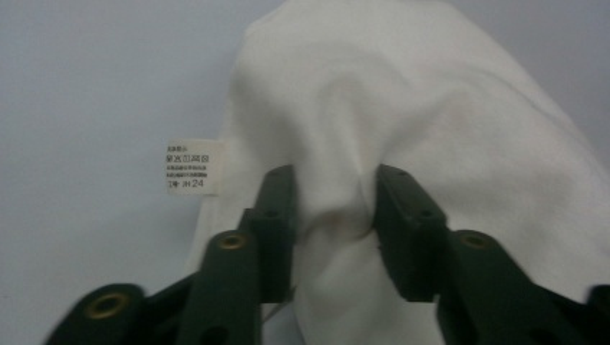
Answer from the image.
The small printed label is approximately 22 millimetres in width.
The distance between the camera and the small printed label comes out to 123 millimetres.
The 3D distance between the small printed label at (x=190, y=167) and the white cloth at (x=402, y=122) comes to 89 millimetres.
